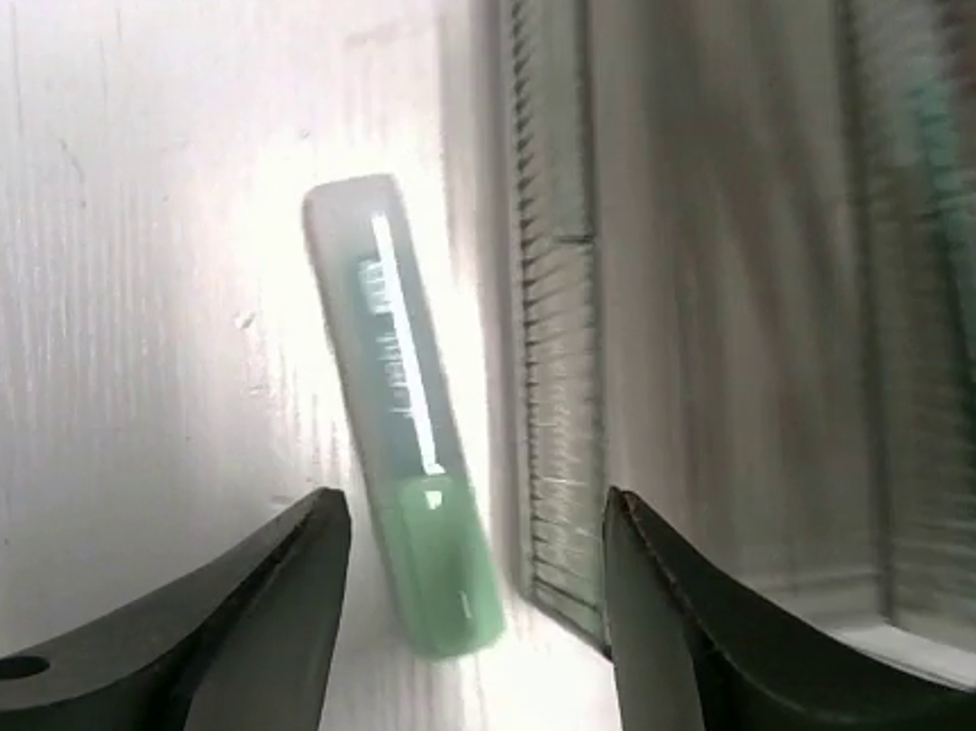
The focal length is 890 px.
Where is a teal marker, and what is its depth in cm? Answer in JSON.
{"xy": [372, 297], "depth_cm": 22.3}
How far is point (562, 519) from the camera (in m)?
0.232
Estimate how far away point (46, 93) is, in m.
0.204
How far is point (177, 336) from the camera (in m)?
0.210
